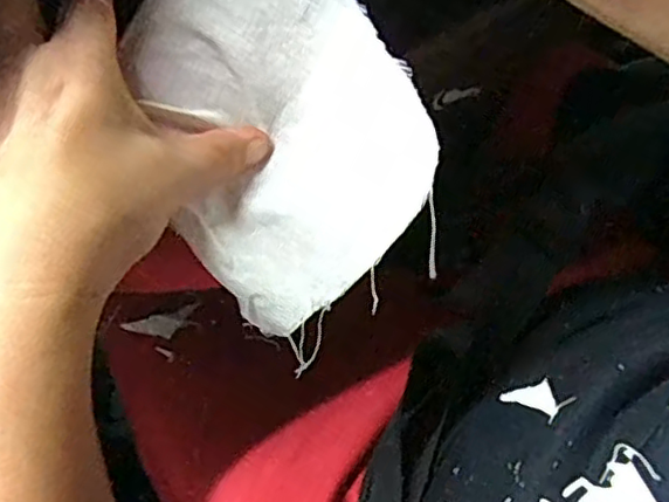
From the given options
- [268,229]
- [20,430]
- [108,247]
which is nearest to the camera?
[20,430]

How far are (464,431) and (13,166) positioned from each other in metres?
0.220

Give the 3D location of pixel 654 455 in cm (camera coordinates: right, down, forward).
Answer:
(10.5, 6.7, 23.7)

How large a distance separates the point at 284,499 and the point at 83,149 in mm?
259

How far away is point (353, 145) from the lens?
28.7 centimetres

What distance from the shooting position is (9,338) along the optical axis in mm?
217

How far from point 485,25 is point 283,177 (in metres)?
0.178

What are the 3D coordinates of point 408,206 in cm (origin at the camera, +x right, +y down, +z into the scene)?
(2.8, -1.7, 27.7)

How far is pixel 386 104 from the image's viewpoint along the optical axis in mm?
280

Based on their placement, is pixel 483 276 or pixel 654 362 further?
pixel 483 276

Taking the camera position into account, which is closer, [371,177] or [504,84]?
[371,177]

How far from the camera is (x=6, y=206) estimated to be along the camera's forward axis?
0.236 metres

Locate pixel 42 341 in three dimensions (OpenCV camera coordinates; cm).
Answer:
(-8.8, 2.7, 22.0)

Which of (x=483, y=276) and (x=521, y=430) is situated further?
(x=483, y=276)

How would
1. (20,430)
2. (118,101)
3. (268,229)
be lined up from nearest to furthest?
1. (20,430)
2. (118,101)
3. (268,229)

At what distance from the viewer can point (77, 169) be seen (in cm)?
24.2

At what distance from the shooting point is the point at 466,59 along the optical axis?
0.411 m

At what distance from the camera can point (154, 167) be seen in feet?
0.862

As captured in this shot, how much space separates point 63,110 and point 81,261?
0.054m

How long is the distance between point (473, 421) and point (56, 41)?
0.773 ft

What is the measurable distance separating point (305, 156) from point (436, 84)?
0.147 m

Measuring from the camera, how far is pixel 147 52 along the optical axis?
0.305m

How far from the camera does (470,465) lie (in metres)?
0.313
